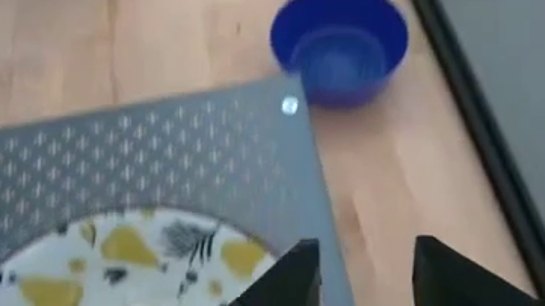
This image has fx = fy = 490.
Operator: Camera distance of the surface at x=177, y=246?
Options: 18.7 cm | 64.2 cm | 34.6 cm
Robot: 18.7 cm
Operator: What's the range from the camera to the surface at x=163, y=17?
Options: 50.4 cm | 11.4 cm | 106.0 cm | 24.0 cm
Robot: 50.4 cm
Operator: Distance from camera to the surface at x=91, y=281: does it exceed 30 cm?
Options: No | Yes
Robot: No
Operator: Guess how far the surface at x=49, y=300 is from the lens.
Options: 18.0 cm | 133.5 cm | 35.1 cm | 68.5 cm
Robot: 18.0 cm
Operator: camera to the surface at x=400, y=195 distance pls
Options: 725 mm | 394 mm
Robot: 394 mm
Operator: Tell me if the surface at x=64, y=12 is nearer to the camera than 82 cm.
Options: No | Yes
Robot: Yes
